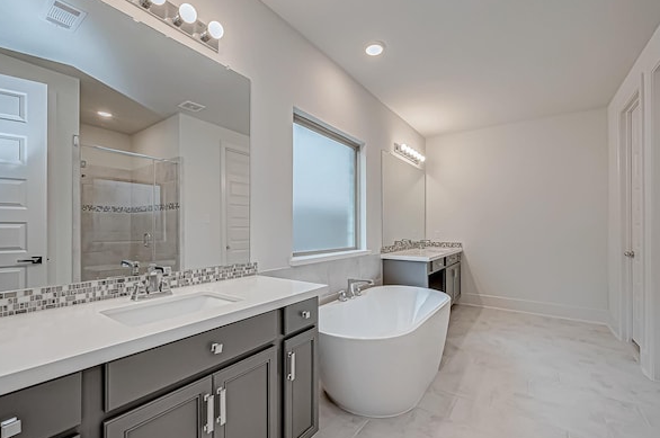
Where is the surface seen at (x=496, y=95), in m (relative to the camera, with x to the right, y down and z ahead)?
(1.77, -1.32, 3.45)

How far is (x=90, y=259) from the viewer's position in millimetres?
1277

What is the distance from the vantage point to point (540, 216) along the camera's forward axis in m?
4.12

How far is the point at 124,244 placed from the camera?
1.40m

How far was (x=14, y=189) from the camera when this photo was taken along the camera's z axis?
1092 millimetres

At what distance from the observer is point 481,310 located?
4329 millimetres

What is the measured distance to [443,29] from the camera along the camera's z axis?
2.32 m

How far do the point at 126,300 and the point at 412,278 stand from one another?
2.65 metres

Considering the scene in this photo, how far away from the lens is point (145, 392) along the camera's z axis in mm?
900

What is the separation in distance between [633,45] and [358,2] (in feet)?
7.25

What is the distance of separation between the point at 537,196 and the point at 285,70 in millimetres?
3607

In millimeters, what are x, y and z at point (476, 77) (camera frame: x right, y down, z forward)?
(1378, -1330, 3036)

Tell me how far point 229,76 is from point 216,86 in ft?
0.33

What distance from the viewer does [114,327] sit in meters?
0.95

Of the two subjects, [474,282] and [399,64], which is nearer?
[399,64]

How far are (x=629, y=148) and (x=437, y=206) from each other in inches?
85.1

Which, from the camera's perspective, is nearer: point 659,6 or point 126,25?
point 126,25

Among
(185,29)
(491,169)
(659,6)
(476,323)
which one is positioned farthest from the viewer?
(491,169)

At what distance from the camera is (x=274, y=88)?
83.9 inches

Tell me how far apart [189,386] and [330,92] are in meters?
2.39

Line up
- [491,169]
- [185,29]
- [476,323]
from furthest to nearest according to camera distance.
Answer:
[491,169] > [476,323] > [185,29]

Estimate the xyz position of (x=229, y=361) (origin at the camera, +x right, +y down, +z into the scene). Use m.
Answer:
(-0.37, 0.52, 1.15)
